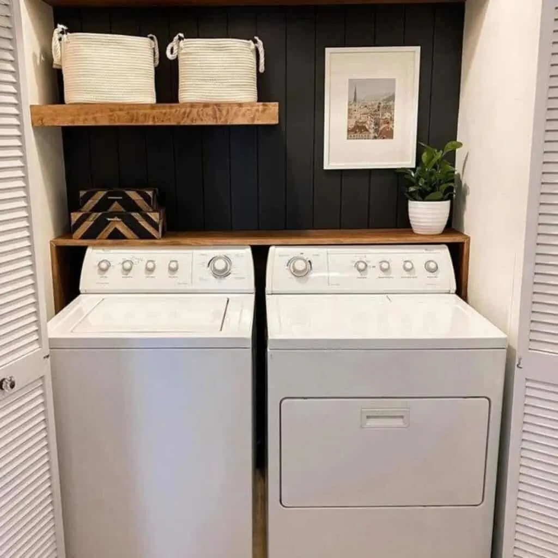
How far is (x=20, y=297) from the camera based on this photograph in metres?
1.58

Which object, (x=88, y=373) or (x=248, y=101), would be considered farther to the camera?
(x=248, y=101)

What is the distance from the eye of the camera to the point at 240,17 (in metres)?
2.31

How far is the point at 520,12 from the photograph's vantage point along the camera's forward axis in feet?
5.74

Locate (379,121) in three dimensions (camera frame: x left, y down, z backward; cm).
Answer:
(-41, -63, -238)

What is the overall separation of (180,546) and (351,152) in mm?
1588

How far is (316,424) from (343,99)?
130cm

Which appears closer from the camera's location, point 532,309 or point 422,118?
point 532,309

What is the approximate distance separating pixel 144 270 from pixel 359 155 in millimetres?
979

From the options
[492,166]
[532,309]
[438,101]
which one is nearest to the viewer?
[532,309]

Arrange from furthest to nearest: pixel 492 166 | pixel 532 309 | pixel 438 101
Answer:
pixel 438 101, pixel 492 166, pixel 532 309

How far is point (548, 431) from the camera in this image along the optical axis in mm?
1646

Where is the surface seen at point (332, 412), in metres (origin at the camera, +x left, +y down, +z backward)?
(-0.16, 0.40, -1.78)

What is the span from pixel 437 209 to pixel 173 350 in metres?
1.15

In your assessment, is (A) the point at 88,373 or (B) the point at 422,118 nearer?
(A) the point at 88,373

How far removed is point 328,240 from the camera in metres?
2.24

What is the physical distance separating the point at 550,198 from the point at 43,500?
1.64m

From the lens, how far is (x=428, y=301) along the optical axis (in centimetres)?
215

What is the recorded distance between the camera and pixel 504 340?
1756 mm

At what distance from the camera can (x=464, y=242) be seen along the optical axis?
2.22 m

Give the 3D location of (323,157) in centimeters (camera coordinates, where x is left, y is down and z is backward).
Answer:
(-18, -50, -242)

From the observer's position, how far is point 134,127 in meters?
2.40

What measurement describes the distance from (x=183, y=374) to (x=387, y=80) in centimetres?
142
